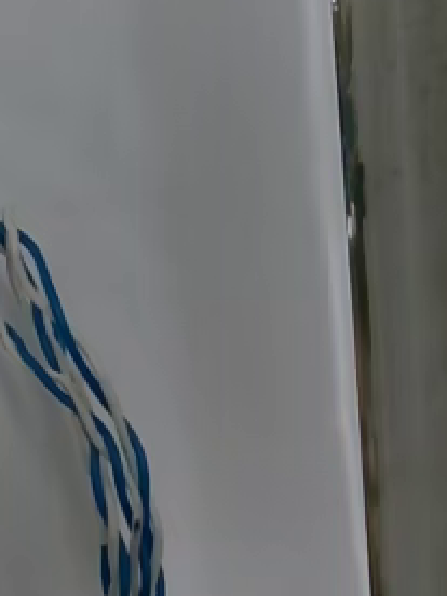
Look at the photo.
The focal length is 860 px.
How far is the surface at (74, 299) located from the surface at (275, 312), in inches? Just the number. 1.1
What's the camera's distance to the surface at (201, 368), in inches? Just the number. 4.8
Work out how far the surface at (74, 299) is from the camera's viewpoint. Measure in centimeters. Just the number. 11.8
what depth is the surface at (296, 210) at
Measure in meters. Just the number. 0.122
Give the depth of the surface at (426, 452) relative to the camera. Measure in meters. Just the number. 0.120
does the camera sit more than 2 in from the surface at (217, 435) yes
